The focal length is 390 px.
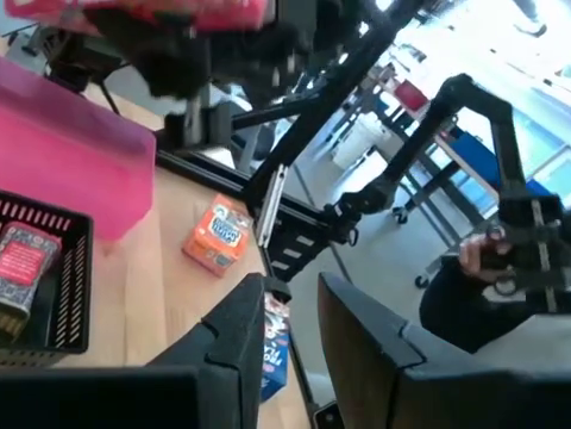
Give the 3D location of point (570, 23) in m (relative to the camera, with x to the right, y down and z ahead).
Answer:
(2.822, -1.899, 4.074)

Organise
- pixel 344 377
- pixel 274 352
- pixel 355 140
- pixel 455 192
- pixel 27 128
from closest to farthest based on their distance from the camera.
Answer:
pixel 344 377
pixel 274 352
pixel 27 128
pixel 455 192
pixel 355 140

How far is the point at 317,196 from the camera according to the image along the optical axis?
134.36 inches

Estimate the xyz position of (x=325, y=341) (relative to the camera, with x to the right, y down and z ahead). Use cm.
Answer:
(1.0, 3.2, 9.9)

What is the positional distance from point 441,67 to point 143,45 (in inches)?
193.75

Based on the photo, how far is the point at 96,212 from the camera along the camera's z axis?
0.402 metres

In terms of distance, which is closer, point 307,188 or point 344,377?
point 344,377

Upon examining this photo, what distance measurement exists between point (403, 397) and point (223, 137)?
240 millimetres

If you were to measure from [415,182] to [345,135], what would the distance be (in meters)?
0.899

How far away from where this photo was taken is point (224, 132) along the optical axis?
10.84 inches

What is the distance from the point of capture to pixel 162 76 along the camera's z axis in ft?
0.848

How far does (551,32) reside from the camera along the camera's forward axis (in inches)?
164.76

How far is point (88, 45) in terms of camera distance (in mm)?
488

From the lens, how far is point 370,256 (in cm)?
328.5

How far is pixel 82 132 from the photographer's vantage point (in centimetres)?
51.9

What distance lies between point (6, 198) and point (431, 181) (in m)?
4.133

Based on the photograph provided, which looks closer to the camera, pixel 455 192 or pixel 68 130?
pixel 68 130

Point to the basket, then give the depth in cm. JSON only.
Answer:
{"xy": [74, 277], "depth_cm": 33.6}

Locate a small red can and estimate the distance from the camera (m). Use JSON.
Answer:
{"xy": [10, 257], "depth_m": 0.274}
